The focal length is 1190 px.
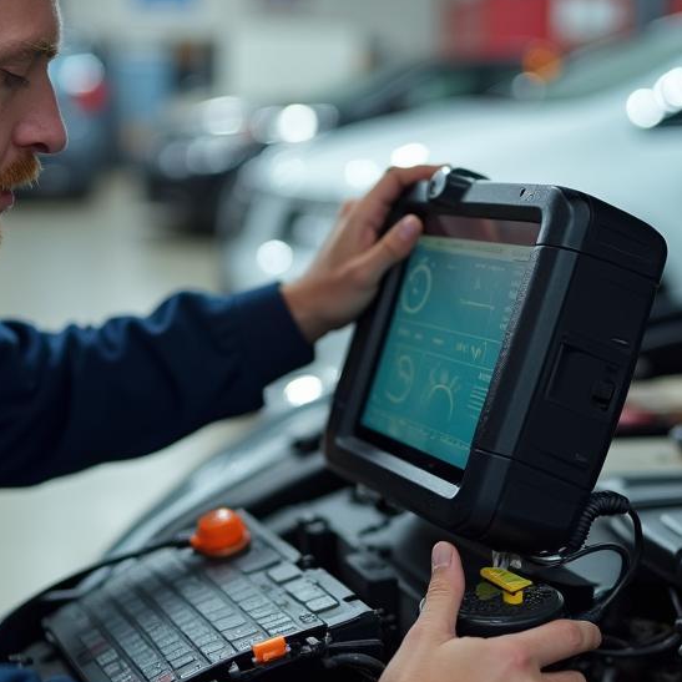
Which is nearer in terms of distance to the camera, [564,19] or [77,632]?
[77,632]

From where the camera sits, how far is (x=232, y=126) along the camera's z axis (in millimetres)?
8215

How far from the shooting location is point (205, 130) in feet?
27.0

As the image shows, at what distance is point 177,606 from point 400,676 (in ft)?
1.03

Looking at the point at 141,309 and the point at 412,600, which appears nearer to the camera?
the point at 412,600

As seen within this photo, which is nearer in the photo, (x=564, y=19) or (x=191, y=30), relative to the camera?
(x=564, y=19)

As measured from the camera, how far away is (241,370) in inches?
58.8

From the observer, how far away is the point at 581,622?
3.08 feet

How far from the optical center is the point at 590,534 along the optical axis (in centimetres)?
124

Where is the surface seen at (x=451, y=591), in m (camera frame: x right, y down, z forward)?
(0.09, 0.20, 0.94)

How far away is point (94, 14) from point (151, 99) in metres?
1.27

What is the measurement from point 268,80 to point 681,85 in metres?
9.46

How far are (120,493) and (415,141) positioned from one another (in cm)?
141

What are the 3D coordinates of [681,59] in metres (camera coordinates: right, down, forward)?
(1.01, -0.84, 3.61)

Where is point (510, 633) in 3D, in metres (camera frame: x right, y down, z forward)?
(0.13, 0.23, 0.93)

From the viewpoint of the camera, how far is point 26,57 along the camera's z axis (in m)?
1.02

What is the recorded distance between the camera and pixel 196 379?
148 centimetres

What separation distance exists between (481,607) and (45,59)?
0.61 m

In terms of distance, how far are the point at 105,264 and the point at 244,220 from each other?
333 centimetres

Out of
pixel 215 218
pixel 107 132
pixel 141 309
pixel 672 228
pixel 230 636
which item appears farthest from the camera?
pixel 107 132

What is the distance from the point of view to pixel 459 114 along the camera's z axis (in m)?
4.16

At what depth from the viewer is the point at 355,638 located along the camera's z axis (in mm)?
1008

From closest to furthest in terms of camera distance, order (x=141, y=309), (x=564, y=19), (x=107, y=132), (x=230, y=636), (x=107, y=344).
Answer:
(x=230, y=636) < (x=107, y=344) < (x=141, y=309) < (x=564, y=19) < (x=107, y=132)
